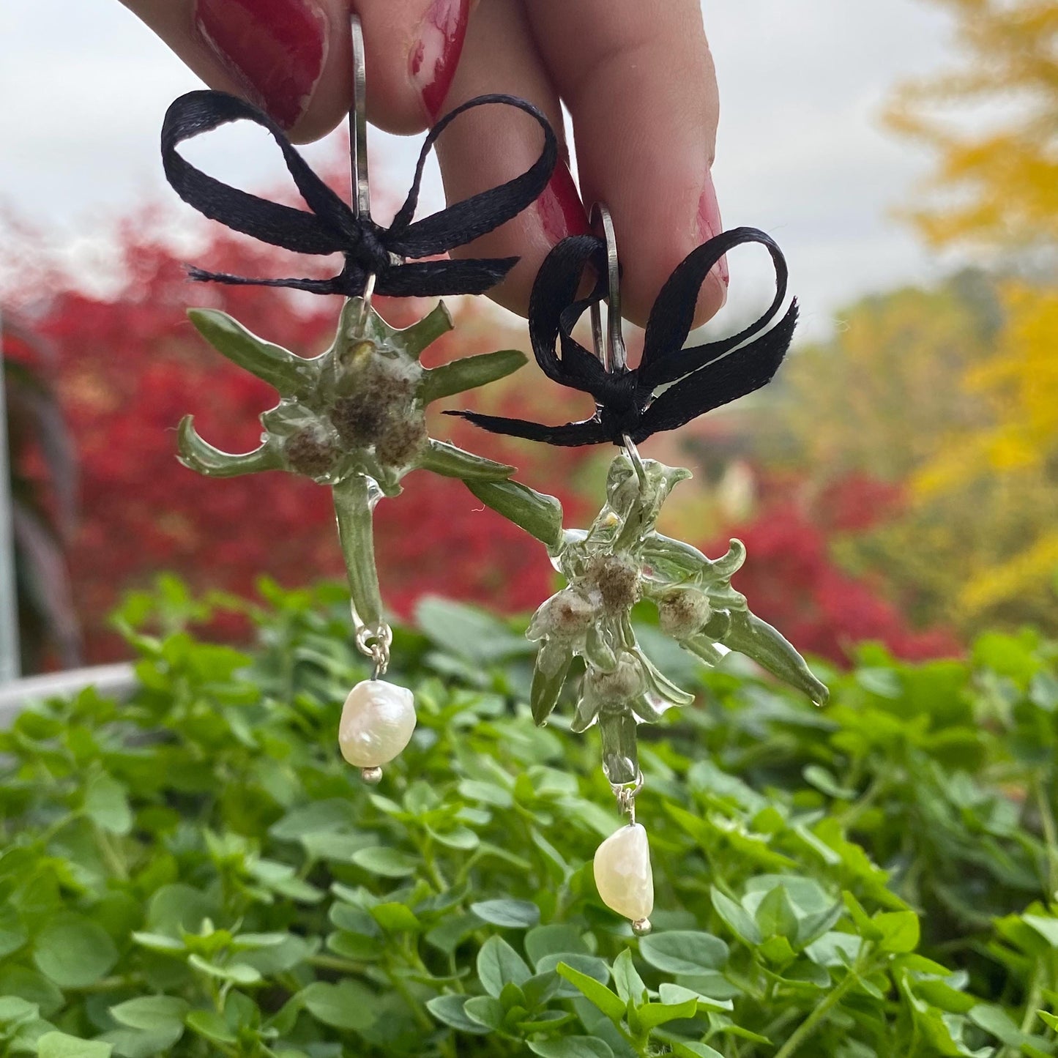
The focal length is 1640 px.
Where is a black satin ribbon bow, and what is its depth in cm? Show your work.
Position in the image: (343, 221)
Opposite edges: (165, 173), (514, 259)
Apparent size = sqrt((514 - 165)^2 + (259 - 173)^2) = 359 px
Actual size ≈ 3.8 cm
Depth = focal length * actual size / apparent size = 1640 * 3.8 / 359 = 17.4 cm
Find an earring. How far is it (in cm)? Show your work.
Position in the image: (630, 522)
Opposite edges: (608, 215), (635, 929)
Apparent size = sqrt((635 - 608)^2 + (929 - 215)^2) = 715 px
Actual size ≈ 7.5 cm
Depth = focal length * actual size / apparent size = 1640 * 7.5 / 715 = 17.2 cm
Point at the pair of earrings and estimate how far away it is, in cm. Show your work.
Position in the image: (390, 441)
Opposite edges: (213, 92), (651, 911)
Apparent size = sqrt((651 - 213)^2 + (911 - 92)^2) = 929 px
Actual size ≈ 9.7 cm
Depth = focal length * actual size / apparent size = 1640 * 9.7 / 929 = 17.1 cm
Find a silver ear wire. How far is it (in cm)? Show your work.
Position in the image: (360, 148)
Opposite edges: (356, 15), (362, 326)
Apparent size = sqrt((362 - 356)^2 + (326 - 15)^2) = 311 px
Actual size ≈ 3.2 cm
Depth = focal length * actual size / apparent size = 1640 * 3.2 / 311 = 16.9 cm
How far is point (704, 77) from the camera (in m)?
0.19
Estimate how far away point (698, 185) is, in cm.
18.6
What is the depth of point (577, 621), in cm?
17.0
